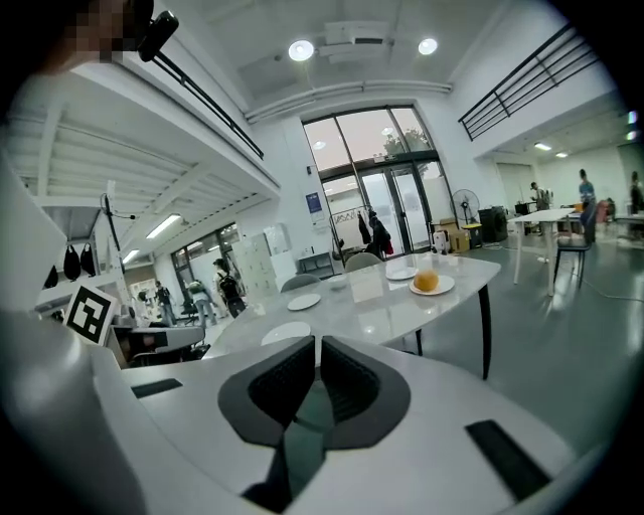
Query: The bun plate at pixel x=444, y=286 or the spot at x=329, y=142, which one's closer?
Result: It's the bun plate at pixel x=444, y=286.
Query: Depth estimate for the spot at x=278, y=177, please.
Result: Roughly 348 cm from the viewpoint.
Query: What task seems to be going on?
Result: Handling food and plates on a table.
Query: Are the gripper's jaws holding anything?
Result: No, the gripper's jaws are empty.
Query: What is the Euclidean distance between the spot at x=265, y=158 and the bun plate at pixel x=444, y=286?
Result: Roughly 449 cm.
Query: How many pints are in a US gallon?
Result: There are 8 pints in a US gallon.
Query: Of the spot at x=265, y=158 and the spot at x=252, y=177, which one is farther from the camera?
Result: The more distant is the spot at x=265, y=158.
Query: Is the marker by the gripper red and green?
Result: No, it's black and white.
